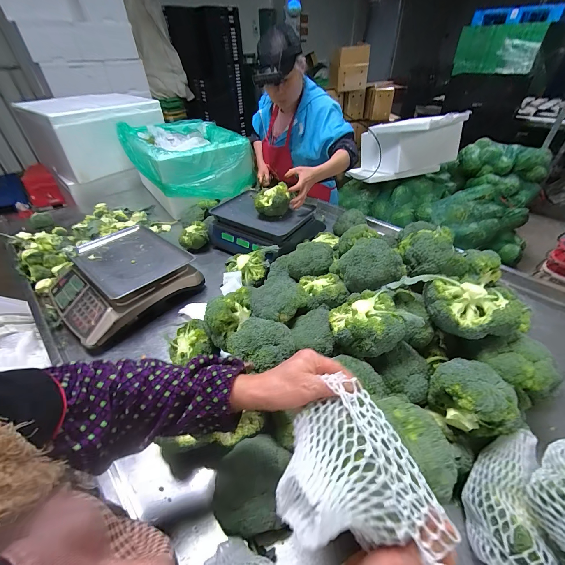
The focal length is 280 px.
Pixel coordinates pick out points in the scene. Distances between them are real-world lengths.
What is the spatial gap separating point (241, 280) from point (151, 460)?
456 mm

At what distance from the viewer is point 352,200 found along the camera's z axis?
6.617 feet

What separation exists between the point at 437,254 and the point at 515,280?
1.428 feet

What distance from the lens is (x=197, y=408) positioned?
1.051ft

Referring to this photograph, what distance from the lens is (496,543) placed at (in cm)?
35.8

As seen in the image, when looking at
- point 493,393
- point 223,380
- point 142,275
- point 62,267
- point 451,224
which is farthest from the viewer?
point 451,224

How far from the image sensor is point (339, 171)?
1.016 meters

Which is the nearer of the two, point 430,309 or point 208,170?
point 430,309

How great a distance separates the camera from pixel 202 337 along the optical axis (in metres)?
0.602

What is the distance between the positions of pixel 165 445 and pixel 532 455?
0.559 meters

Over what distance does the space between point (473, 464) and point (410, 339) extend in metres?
0.205

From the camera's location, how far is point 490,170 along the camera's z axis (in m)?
2.019

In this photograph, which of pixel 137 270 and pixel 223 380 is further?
pixel 137 270

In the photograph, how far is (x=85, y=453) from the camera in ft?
0.931

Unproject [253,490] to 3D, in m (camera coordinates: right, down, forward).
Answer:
(-0.042, 0.306, 0.406)

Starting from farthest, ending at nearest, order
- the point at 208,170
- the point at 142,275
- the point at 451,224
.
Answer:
the point at 451,224
the point at 208,170
the point at 142,275

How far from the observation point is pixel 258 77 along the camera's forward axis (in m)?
0.953

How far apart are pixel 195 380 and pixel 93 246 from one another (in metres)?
0.740

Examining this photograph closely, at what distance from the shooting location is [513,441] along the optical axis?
400 millimetres

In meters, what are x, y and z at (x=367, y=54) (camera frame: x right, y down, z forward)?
(0.661, -1.773, 2.157)

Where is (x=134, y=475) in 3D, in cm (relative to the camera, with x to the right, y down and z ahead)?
(-26.4, 34.4, 49.3)

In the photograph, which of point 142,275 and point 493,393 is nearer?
point 493,393

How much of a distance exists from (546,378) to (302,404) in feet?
1.362
